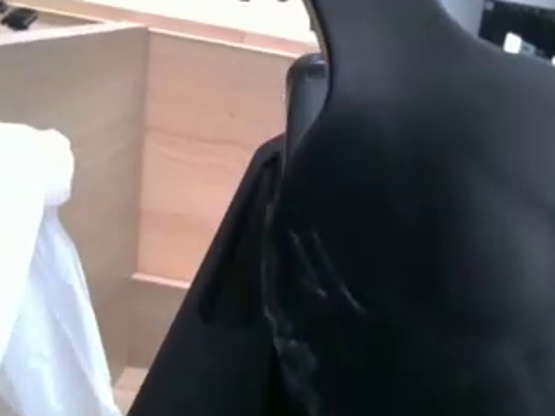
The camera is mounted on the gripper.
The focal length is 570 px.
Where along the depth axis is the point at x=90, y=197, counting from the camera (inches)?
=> 22.8 inches.
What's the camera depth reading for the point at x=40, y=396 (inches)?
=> 16.4 inches.
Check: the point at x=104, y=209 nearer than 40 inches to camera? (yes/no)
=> Yes.
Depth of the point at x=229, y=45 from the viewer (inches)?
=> 25.3 inches.
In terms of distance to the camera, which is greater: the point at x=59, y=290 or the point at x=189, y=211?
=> The point at x=189, y=211.
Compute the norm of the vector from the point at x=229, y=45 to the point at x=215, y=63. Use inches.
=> 1.0 inches.
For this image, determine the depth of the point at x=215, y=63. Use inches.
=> 25.7 inches.
